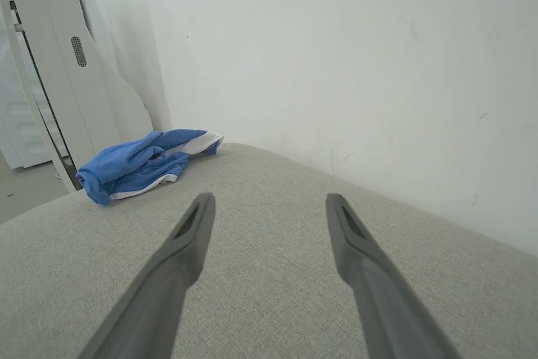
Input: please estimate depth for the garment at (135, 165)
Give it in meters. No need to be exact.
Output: 0.41 m
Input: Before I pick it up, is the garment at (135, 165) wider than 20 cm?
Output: nope
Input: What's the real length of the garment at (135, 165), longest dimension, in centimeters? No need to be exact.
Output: 25 cm
